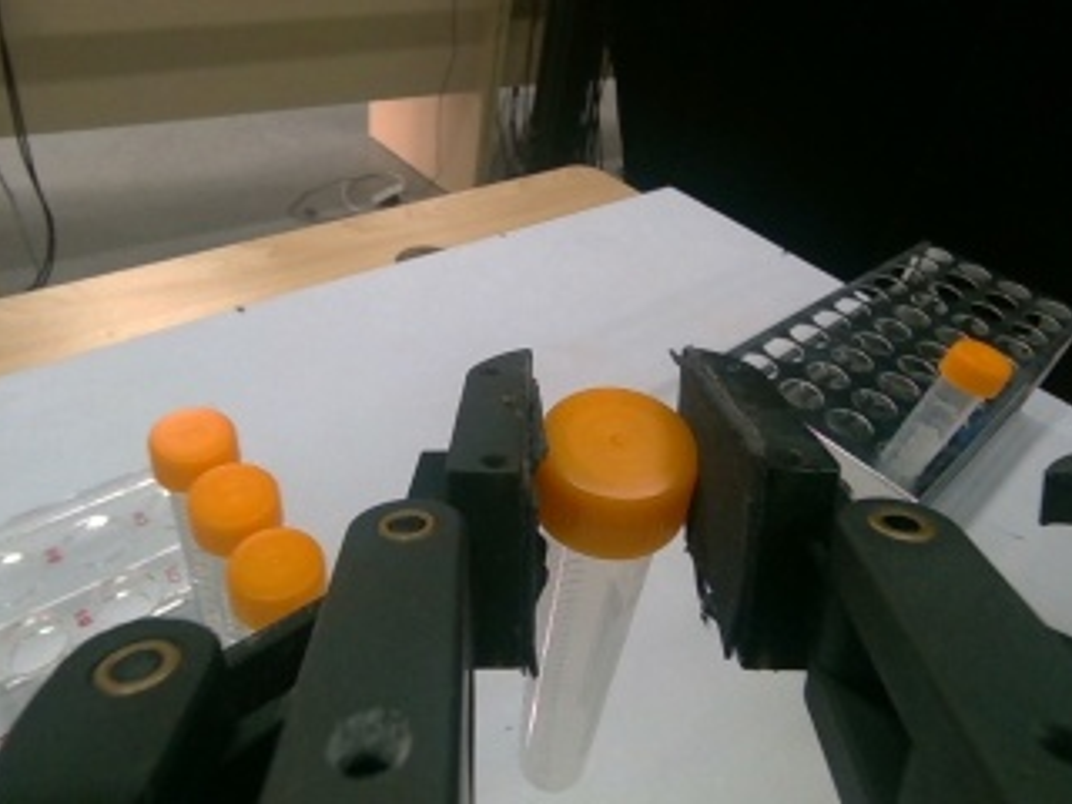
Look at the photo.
Q1. Distance from the orange-capped tube near column 618, row 463 to the cap near column 195, row 433, in millimeters? A rough figure will do.
A1. 128

Q2. How broad is the cap near column 195, row 433, in millimeters? A rough figure will do.
A2. 21

Q3. Which sits in front relative to the camera, the cap near column 195, row 433 or the orange-capped tube near column 618, row 463?
A3. orange-capped tube

